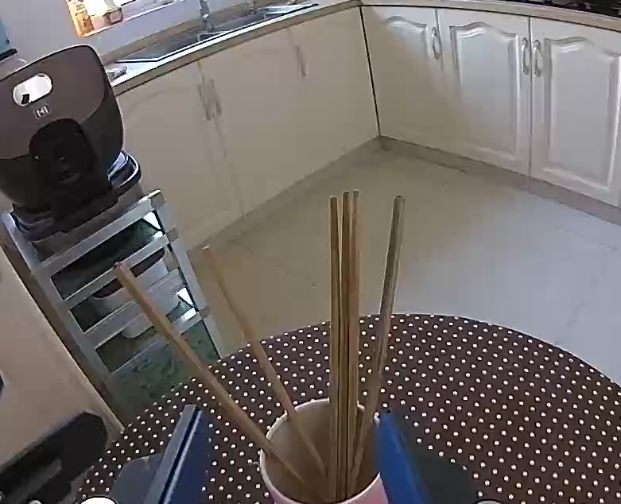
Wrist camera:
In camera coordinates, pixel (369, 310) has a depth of 1.5 meters.
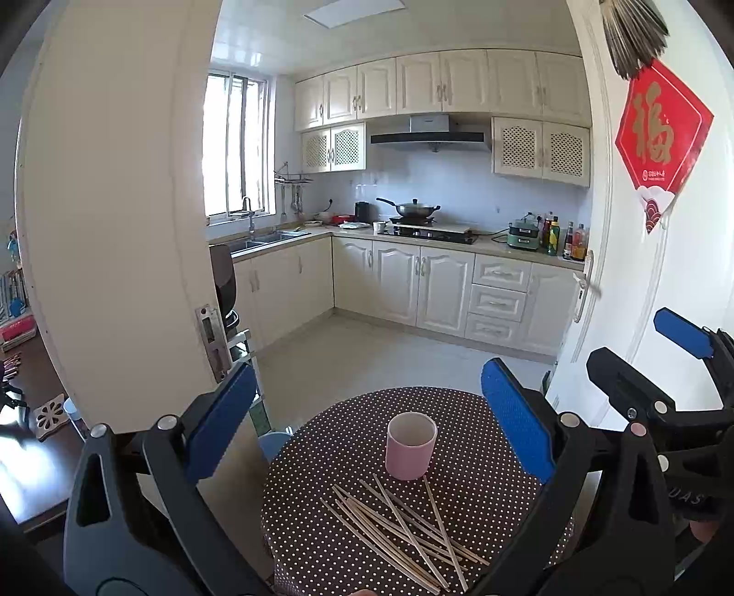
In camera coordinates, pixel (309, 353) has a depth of 1.9 meters.
